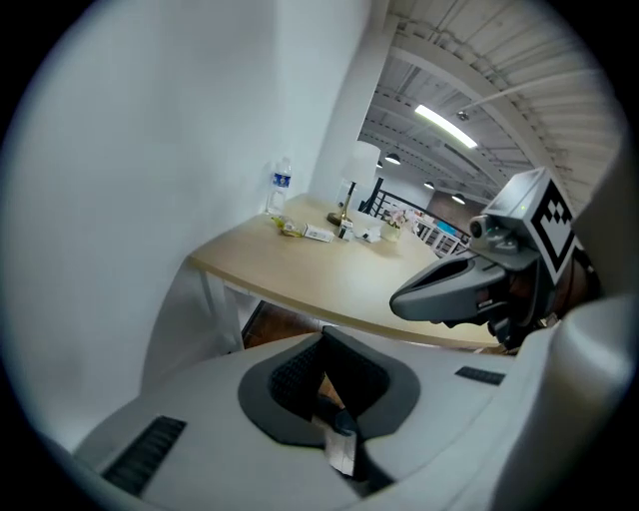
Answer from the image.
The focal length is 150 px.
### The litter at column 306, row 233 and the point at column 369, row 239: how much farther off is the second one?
around 15.3 cm

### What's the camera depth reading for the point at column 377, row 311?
around 30.4 cm

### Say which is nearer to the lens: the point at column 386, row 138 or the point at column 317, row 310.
the point at column 317, row 310

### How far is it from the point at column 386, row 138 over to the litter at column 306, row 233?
around 574.1 cm

